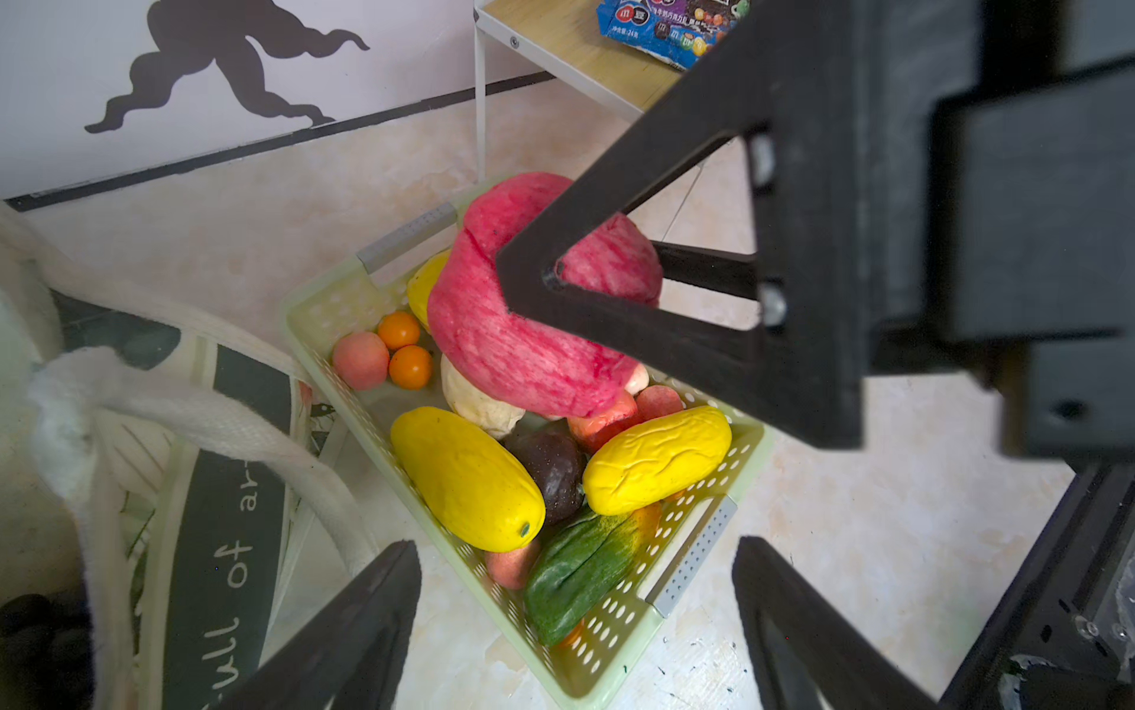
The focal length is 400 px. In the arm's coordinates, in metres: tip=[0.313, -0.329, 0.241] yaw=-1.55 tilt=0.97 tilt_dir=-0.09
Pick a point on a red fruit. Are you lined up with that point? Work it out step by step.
Red fruit: pixel (510, 344)
Spot straight below the gripper: (525, 567)
Gap right in the picture ~ -0.018 m
Gap up in the picture ~ 0.050 m
Picture right, in the arm's axes = (cos(yaw), sin(yaw)) = (cos(-1.55), sin(-1.55)) = (0.021, -1.000)
Picture up, in the arm's axes = (-sin(yaw), cos(yaw)) = (1.000, 0.021)
Move = gap right * picture right + gap up * picture up = -0.018 * (0.021, -1.000) + 0.050 * (1.000, 0.021) = (0.050, 0.019) m
New position = tip + move = (0.313, -0.329) + (0.050, 0.019) = (0.363, -0.310) m
Length of the move = sqrt(0.050**2 + 0.019**2) = 0.053 m
Lined up (within 0.02 m)? 0.053 >= 0.02, so no
